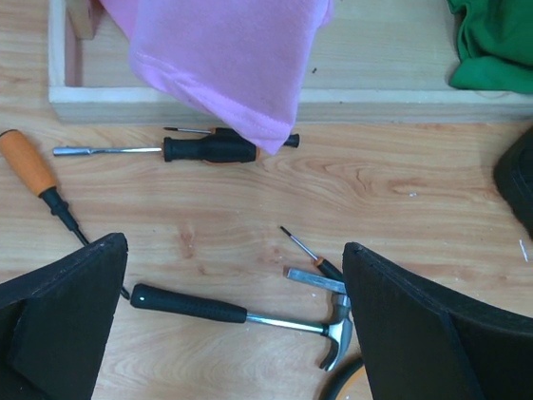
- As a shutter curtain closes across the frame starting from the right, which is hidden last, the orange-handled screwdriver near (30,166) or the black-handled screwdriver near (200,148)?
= the orange-handled screwdriver
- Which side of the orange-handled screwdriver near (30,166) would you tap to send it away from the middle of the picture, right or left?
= right
